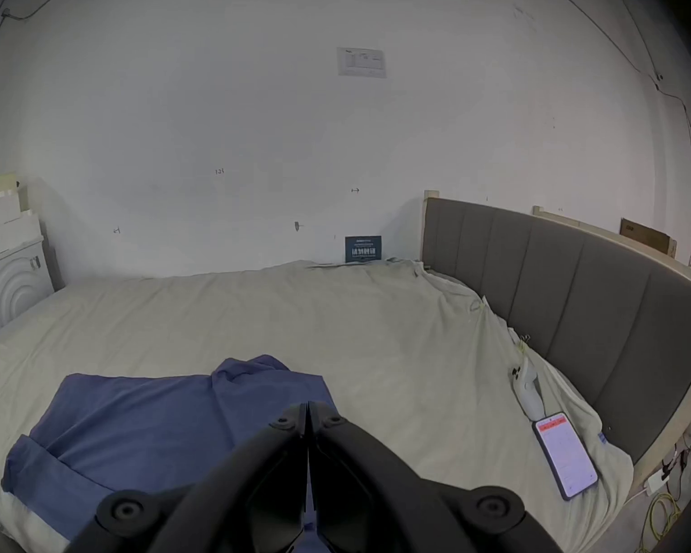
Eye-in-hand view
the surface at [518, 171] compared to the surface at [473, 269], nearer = The surface at [473, 269]
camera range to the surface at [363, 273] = 101.4 centimeters
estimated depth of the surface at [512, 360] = 47.4 centimeters
